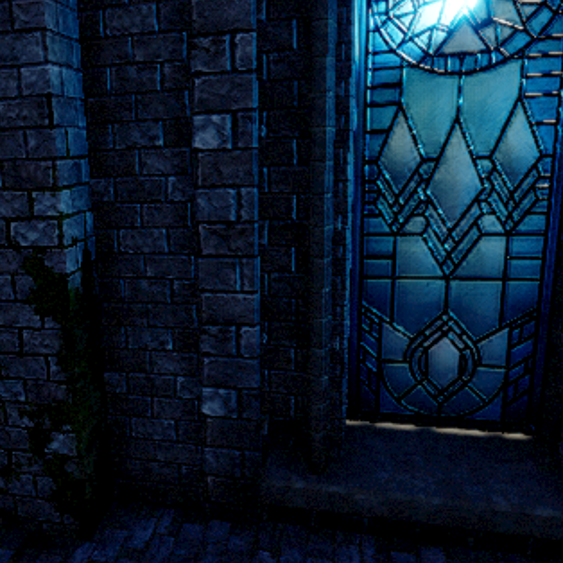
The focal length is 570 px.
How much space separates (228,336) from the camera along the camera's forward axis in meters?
4.11

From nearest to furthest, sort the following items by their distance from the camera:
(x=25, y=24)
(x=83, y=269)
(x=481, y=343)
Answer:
(x=25, y=24), (x=83, y=269), (x=481, y=343)

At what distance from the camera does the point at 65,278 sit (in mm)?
3641

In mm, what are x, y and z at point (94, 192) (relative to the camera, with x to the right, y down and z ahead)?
(-1376, -649, 3997)

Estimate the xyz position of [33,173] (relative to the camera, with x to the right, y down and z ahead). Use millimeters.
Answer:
(-1618, -708, 3484)

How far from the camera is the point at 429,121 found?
413cm

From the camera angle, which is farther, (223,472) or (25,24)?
(223,472)

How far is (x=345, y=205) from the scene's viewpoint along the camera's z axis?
385 cm

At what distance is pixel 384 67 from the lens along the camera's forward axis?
406cm

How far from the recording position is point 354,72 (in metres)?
4.00

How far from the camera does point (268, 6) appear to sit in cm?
364

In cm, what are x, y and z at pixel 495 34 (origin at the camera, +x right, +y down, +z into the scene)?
(130, -157, 398)

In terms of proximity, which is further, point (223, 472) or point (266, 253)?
point (223, 472)

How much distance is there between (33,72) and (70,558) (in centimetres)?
336

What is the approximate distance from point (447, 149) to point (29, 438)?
3.58 m

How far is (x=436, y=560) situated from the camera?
14.0 feet

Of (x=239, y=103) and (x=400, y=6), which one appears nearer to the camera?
(x=239, y=103)

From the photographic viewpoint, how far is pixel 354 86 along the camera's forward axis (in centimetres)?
402

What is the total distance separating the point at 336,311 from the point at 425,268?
79cm

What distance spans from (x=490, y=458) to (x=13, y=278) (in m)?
3.51

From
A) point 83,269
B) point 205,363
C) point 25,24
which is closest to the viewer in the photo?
point 25,24

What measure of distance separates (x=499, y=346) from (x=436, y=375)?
1.52 feet

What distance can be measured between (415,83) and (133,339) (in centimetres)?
267
